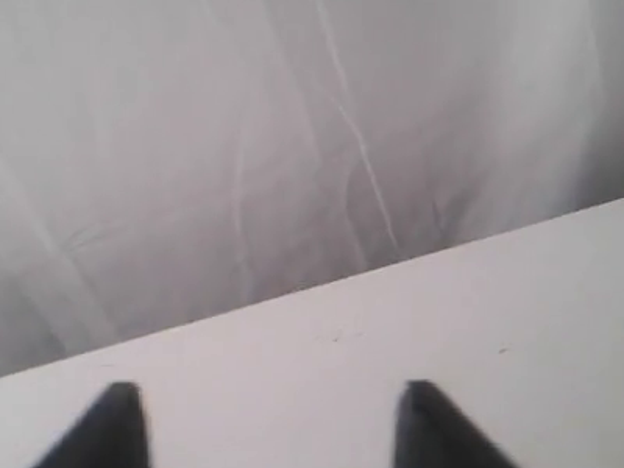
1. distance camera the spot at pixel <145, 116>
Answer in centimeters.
68.8
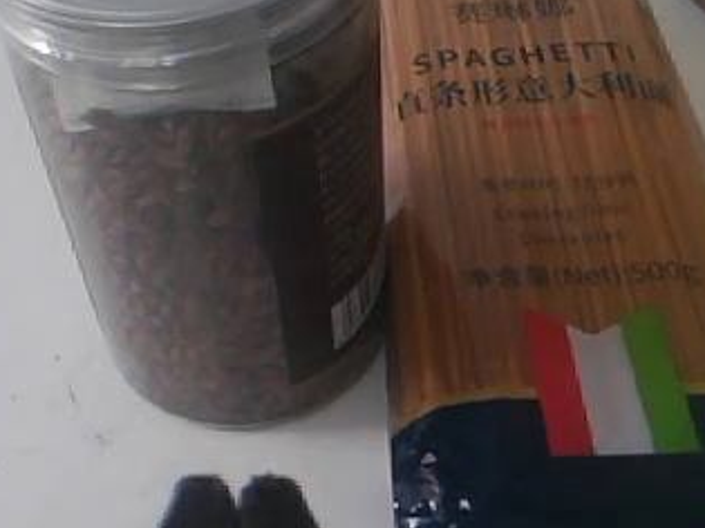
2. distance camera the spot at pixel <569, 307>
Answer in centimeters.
25.0
